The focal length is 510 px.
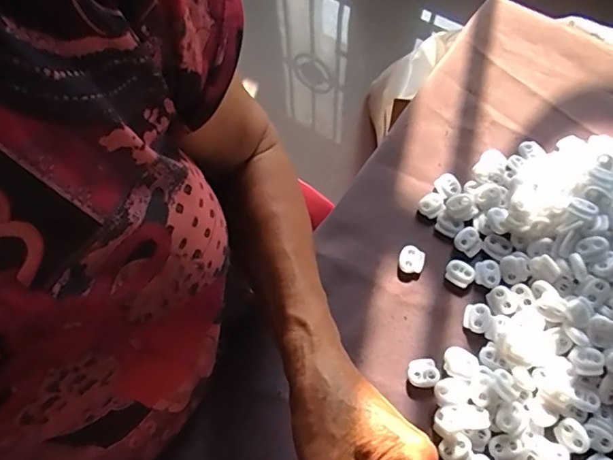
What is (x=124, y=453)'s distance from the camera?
317mm

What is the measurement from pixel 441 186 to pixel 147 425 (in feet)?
0.951

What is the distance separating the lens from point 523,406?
0.353 metres

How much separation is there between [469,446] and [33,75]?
13.07 inches

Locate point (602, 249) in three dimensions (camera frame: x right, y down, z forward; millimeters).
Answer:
(219, 14, 377)

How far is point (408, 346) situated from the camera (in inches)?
15.10

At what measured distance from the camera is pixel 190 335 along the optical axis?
0.295 meters

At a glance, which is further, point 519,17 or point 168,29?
point 519,17

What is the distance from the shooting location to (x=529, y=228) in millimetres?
400

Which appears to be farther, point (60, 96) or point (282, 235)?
point (282, 235)

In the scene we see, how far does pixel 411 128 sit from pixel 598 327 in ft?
0.725

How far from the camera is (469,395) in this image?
1.176ft

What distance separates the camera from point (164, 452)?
0.357 meters

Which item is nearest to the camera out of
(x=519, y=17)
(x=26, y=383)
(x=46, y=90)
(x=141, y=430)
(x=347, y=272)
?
(x=46, y=90)

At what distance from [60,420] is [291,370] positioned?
11.6cm

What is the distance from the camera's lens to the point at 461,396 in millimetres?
359

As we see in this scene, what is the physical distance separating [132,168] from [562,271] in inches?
12.53

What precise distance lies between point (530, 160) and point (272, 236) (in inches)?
9.65

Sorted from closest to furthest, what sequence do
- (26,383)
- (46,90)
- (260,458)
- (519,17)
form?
(46,90), (26,383), (260,458), (519,17)

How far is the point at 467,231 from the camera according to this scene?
1.358 ft

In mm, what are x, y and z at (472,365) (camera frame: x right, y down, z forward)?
(119, 97, 365)

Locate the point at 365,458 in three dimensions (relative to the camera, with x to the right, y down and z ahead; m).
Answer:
(0.028, 0.109, 0.244)

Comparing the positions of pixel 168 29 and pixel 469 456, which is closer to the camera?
pixel 168 29
